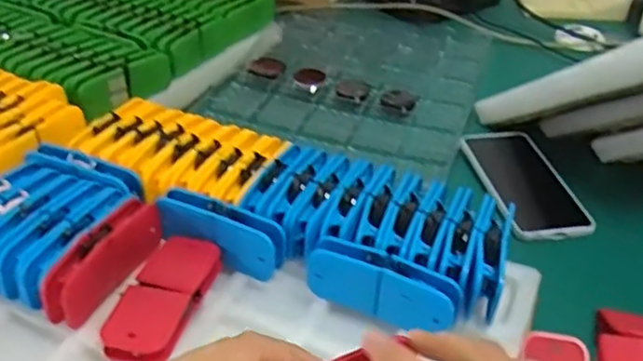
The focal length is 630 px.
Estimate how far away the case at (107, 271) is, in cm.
47.2
